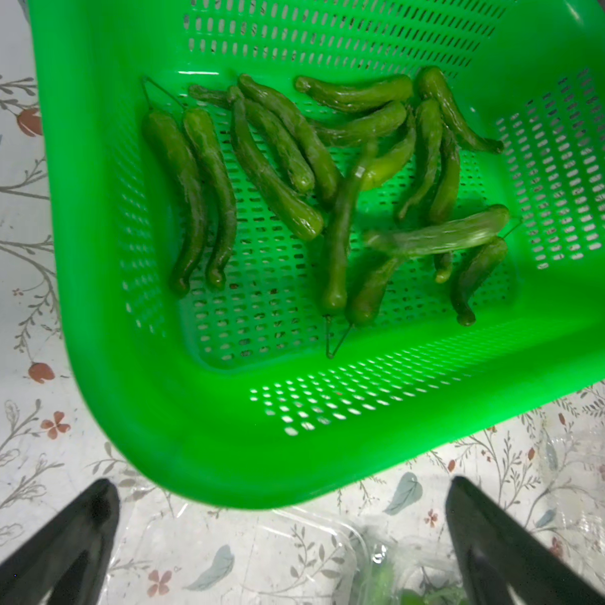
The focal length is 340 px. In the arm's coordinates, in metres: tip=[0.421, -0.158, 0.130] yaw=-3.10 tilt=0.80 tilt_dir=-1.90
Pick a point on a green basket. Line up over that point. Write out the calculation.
Green basket: pixel (250, 423)
Spot straight below the gripper: (263, 482)
Gap right in the picture ≈ 0.004 m
Gap up in the picture ≈ 0.015 m
Picture right, in the arm's axes = (cos(yaw), sin(yaw)) = (cos(-3.10), sin(-3.10)) = (-0.999, -0.042)
Picture up, in the arm's axes = (-sin(yaw), cos(yaw)) = (0.042, -0.999)
Move = gap right × picture right + gap up × picture up = 0.004 × (-0.999, -0.042) + 0.015 × (0.042, -0.999) = (-0.003, -0.015) m
New position = tip + move = (0.421, -0.158) + (-0.003, -0.015) = (0.418, -0.173) m
Length of the move = √((-0.003)² + (-0.015)²) = 0.015 m
Lined up to begin with (within 0.02 m)? 0.015 < 0.02, so yes
